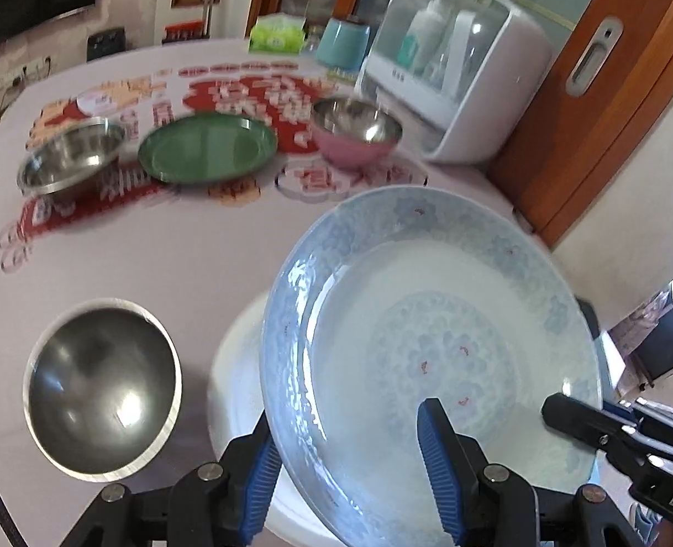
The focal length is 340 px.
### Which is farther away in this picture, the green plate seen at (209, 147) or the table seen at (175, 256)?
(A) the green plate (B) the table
(A)

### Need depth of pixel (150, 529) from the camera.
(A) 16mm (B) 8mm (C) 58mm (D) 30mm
(C)

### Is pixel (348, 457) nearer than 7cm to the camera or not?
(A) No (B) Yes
(A)

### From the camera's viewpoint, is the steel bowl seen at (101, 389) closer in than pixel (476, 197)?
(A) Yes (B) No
(A)

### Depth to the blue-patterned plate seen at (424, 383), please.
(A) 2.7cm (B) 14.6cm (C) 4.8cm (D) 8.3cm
(B)

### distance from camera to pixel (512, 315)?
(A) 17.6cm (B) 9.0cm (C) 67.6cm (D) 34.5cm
(A)

